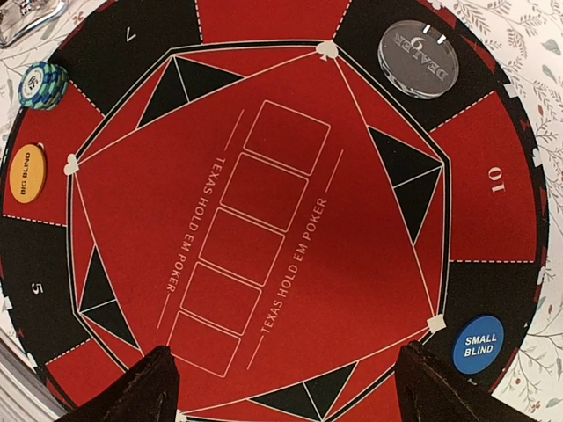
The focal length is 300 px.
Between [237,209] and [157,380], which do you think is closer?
[157,380]

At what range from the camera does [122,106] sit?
18.4 cm

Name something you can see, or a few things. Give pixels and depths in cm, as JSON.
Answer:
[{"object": "orange disc", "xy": [29, 173], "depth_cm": 18.2}, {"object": "blue disc", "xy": [478, 345], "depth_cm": 17.6}, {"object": "dealer disc", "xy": [419, 59], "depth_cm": 17.4}, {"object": "mat", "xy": [290, 220], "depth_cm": 18.2}]

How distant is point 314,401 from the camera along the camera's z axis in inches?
7.14

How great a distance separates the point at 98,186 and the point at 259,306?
13.8cm

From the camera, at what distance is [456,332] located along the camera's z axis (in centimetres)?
18.0

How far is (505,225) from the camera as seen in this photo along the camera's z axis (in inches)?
7.05

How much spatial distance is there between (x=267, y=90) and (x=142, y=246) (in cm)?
13.1

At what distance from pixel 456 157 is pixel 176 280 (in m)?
0.205

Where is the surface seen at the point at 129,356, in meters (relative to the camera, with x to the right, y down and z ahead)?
(-0.113, 0.109, 0.184)

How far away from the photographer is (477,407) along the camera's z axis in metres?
0.049

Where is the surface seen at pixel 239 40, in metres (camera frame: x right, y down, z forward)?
(-0.030, -0.117, 0.183)

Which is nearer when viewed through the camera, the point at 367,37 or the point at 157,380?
the point at 157,380

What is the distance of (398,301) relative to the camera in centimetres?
18.1

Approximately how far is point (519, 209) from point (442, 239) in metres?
0.076

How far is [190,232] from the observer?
183 millimetres

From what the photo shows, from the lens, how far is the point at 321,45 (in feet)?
0.597
